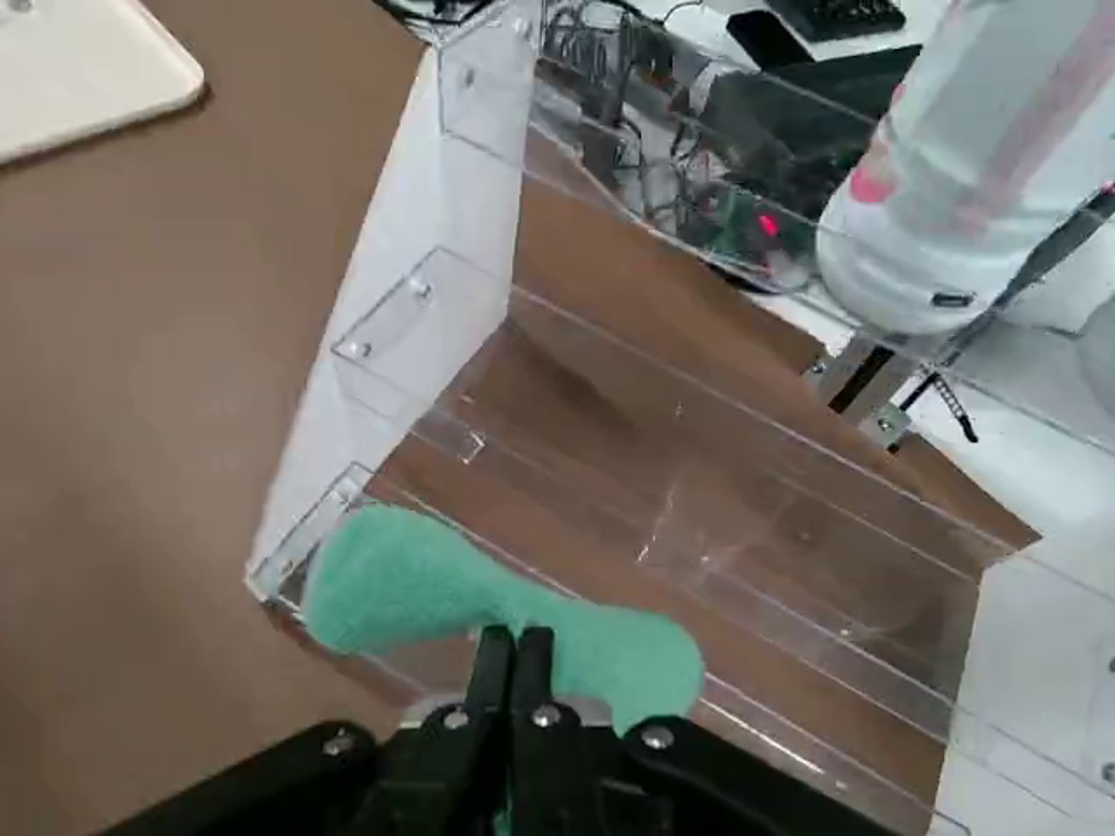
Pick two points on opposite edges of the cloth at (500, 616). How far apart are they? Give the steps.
Physical size ≈ 10.4 cm
Opposite edges: (311, 562), (703, 675)
Apparent size = √((703 - 311)² + (675 - 562)²) = 408 px
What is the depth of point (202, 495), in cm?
36.6
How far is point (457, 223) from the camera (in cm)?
32.3
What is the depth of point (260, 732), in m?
0.309
